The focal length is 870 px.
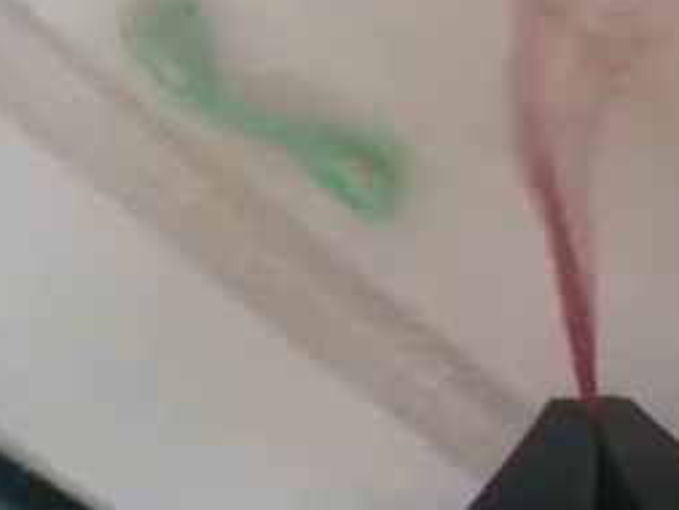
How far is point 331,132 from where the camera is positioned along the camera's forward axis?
21.6 cm

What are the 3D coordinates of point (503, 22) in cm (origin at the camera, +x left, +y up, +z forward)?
(-4.0, 5.6, 20.9)

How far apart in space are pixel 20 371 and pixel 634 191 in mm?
161

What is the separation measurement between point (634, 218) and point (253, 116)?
99 mm

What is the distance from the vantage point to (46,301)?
0.749 ft

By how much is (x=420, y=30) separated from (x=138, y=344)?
0.342ft

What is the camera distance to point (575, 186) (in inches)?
8.53

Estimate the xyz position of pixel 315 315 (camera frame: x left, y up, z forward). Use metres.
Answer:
(0.005, -0.015, 0.227)

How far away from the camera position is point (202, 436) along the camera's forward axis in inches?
9.28

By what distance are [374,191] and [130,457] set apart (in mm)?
94

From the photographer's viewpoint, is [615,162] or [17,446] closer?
[615,162]

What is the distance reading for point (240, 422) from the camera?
0.770 feet

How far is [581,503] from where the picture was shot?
0.070m

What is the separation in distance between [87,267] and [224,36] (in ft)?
0.213

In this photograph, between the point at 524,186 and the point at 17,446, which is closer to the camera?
the point at 524,186

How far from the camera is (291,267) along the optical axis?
224 millimetres

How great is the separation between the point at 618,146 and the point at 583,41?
2.7cm

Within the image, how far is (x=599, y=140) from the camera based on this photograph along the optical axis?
214mm

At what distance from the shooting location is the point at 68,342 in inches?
9.08

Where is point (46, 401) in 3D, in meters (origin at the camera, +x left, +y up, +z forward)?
(0.072, -0.037, 0.235)
